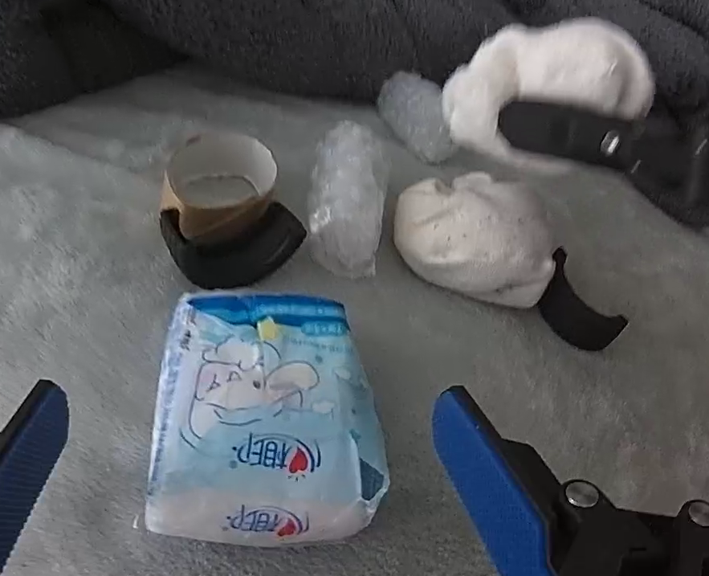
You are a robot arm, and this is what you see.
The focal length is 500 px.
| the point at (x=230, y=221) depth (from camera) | 169 mm |
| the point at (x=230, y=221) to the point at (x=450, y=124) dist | 87 mm |
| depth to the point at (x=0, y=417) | 113 mm |
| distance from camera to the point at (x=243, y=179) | 215 mm |
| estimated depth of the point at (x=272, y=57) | 240 mm |
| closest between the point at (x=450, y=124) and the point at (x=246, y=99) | The point at (x=450, y=124) |
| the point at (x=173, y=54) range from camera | 259 mm |
